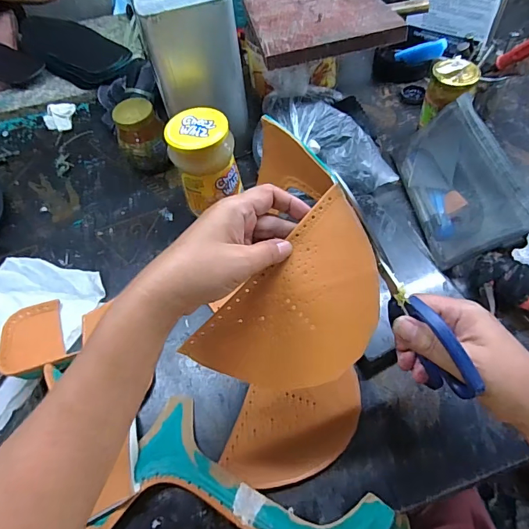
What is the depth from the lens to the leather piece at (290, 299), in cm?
36.1
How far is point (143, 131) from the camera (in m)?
0.552
